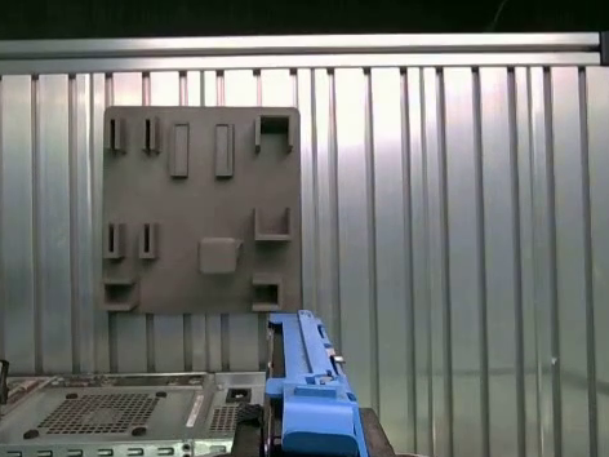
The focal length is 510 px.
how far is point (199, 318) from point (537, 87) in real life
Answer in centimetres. 44.8
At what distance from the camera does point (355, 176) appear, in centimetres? 55.4
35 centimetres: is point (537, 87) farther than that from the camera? Yes
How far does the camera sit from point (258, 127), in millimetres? 505
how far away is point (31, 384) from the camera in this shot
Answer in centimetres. 49.1
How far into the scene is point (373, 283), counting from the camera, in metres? 0.558
